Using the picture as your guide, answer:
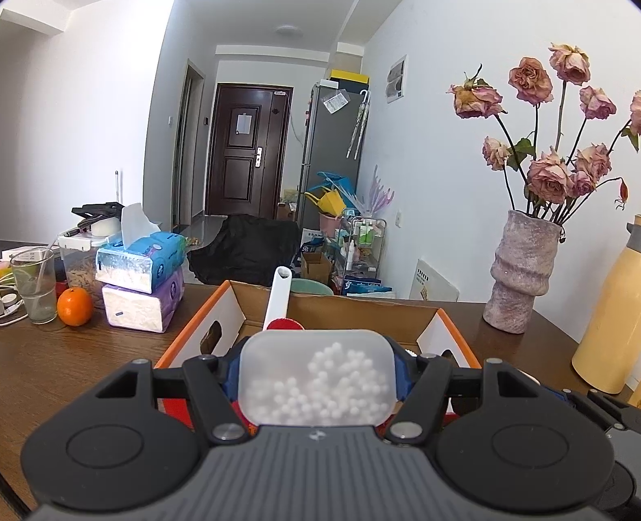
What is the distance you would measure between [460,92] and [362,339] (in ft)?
1.20

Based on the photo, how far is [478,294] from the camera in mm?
1039

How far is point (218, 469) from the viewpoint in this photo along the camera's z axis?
44 mm

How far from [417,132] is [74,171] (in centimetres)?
286.9

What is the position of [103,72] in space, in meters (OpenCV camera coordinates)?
(-1.938, -1.701, 1.802)

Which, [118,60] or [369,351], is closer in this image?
[369,351]

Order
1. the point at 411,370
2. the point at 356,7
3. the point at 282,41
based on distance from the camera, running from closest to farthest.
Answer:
1. the point at 411,370
2. the point at 356,7
3. the point at 282,41

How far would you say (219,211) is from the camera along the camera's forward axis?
14.832ft

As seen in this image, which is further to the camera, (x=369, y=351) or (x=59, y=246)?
(x=59, y=246)

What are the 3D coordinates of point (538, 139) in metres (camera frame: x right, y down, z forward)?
(0.677, -0.383, 0.713)

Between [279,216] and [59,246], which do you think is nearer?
[59,246]

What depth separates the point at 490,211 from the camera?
1003 millimetres

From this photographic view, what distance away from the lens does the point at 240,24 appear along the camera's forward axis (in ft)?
9.26

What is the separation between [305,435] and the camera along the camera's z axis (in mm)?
57

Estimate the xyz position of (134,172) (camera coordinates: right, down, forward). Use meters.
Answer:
(-1.589, -0.765, 2.185)

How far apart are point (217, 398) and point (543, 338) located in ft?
2.23

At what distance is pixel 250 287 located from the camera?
0.43m

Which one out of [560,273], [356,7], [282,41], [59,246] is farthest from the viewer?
[282,41]

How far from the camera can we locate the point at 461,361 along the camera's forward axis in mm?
326

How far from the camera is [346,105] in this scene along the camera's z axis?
8.843 ft

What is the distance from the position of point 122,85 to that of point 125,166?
75.7 centimetres

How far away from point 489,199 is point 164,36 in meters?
2.77

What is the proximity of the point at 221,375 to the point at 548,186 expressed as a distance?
45.0 cm
